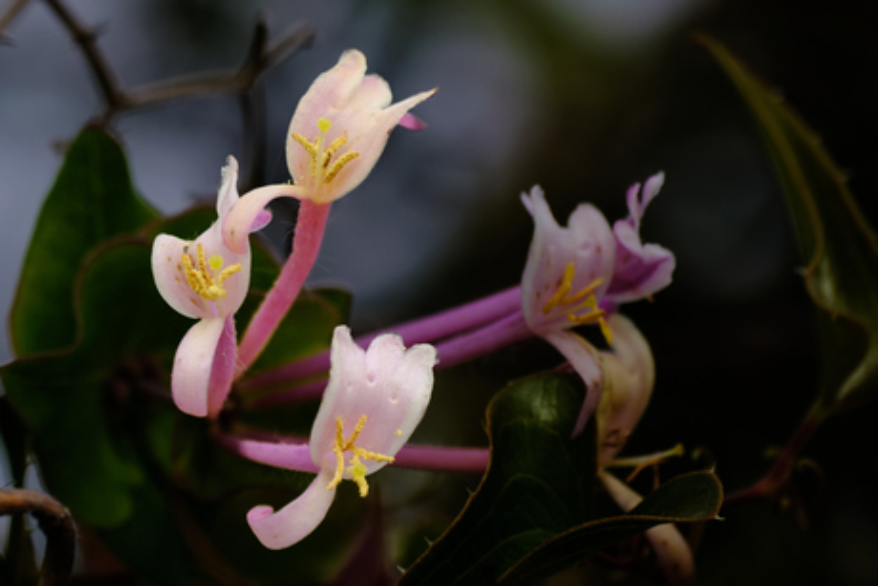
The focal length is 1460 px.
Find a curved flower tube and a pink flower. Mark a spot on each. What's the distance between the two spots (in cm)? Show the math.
Curved flower tube: pixel (319, 176), depth ≈ 14.0 cm
Pink flower: pixel (588, 277), depth ≈ 15.3 cm
Offset in the image plane ≈ 2.9 cm
Depth offset = 15.3 - 14.0 = 1.3 cm
Distance = sqrt(offset in the image plane^2 + depth offset^2) = sqrt(2.9^2 + 1.3^2) = 3.2 cm
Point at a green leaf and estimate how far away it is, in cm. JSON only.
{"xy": [71, 239], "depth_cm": 17.4}
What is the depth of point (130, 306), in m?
0.168
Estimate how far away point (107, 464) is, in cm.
17.1
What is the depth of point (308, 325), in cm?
16.7
